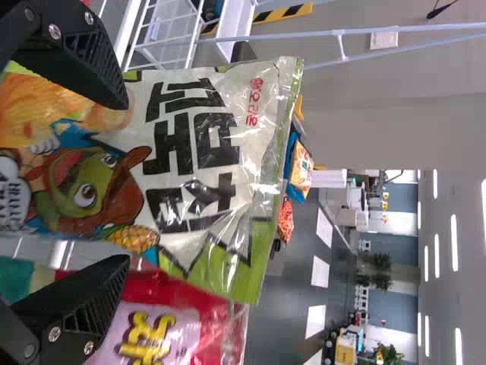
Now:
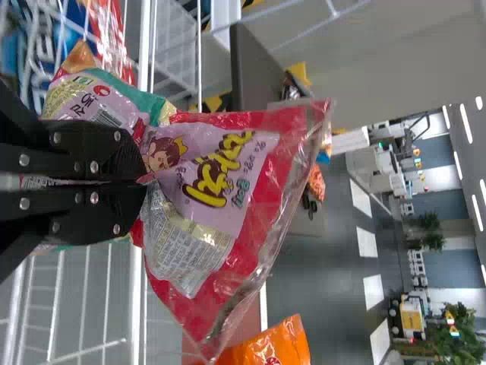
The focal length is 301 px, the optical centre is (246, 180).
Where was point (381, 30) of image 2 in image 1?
[384, 86]
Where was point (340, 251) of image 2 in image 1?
[294, 277]
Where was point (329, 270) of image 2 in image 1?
[279, 294]
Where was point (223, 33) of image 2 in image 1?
[227, 44]
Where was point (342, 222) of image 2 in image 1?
[302, 248]
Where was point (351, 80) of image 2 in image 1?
[343, 125]
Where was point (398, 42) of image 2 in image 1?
[398, 102]
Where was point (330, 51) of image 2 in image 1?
[330, 92]
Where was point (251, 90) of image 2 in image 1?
hidden
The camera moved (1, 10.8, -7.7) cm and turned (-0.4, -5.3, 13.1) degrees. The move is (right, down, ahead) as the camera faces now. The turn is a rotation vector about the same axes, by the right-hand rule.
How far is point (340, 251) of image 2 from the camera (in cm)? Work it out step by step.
In image 1: (294, 277)
Lens distortion: small
Without the rotation = (294, 277) rotated by (0.4, 5.3, -13.1) degrees = (344, 260)
Parallax in y = 260 - 251 = 9 px, too small to triangulate
Depth ~ 439.2 cm
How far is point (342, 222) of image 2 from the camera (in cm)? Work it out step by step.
In image 1: (302, 248)
Lens distortion: small
Without the rotation = (302, 248) rotated by (0.4, 5.3, -13.1) degrees = (345, 229)
Parallax in y = 229 - 222 = 7 px, too small to triangulate
Depth ~ 472.6 cm
